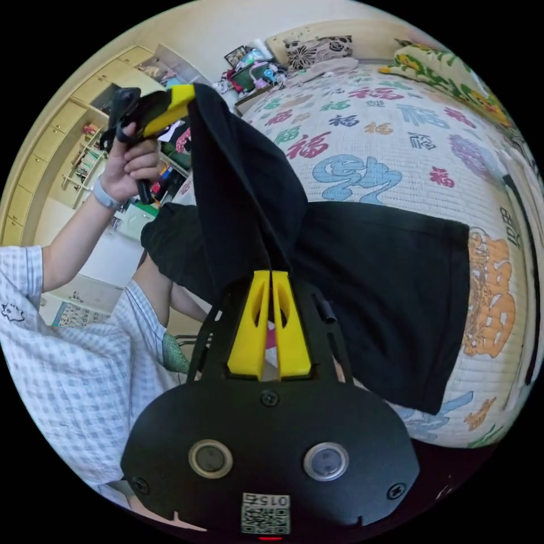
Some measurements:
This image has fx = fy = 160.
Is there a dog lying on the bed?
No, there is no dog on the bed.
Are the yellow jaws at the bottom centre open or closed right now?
The gripper looks closed, with its two yellow jaws close together on the dark fabric.
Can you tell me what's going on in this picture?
In a fisheye view of a bedroom, a person in a checked outfit holds a hand-held gripper with yellow jaws while a second gripper in the foreground also holds a black garment over a bed with a colourful, character-printed cover.
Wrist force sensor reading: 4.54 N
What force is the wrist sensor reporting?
4.54 N
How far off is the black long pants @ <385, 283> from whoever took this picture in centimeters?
The camera sees the black long pants @ <385, 283> at a depth of 17.2 cm.
